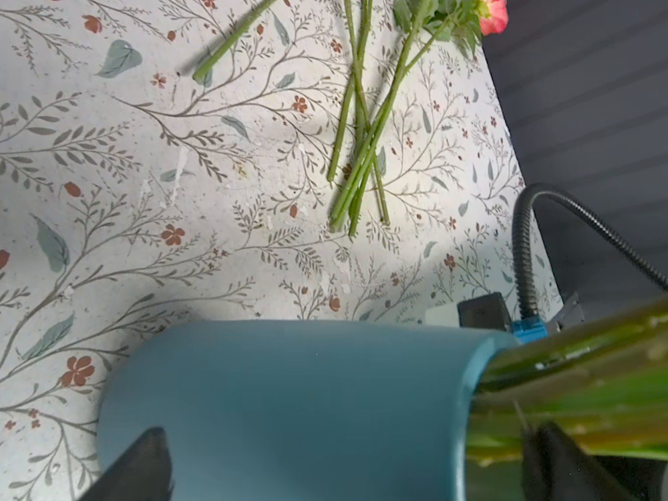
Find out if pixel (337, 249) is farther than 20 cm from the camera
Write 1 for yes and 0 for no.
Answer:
1
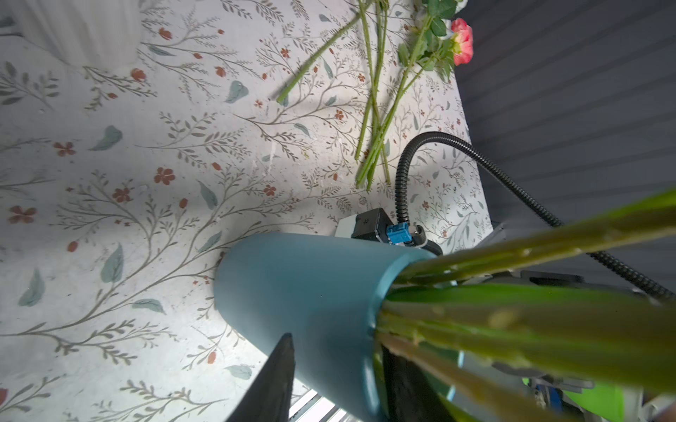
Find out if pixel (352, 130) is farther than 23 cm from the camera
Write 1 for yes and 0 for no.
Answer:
1
